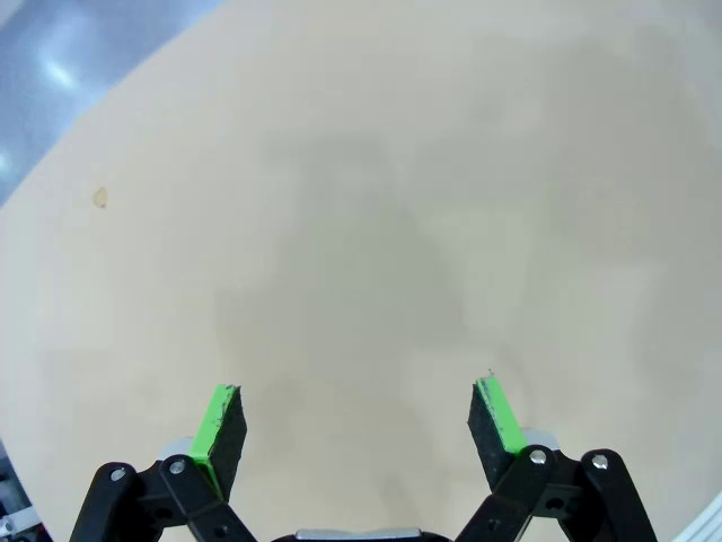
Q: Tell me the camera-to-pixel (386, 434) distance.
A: Measured from the camera, pixel (386, 434) is 24.7 cm away.
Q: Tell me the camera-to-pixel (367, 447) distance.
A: Measured from the camera, pixel (367, 447) is 24.7 cm away.
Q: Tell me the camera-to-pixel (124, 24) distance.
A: Measured from the camera, pixel (124, 24) is 125.7 cm away.
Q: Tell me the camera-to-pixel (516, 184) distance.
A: Measured from the camera, pixel (516, 184) is 25.8 cm away.
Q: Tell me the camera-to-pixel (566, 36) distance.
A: Measured from the camera, pixel (566, 36) is 26.8 cm away.
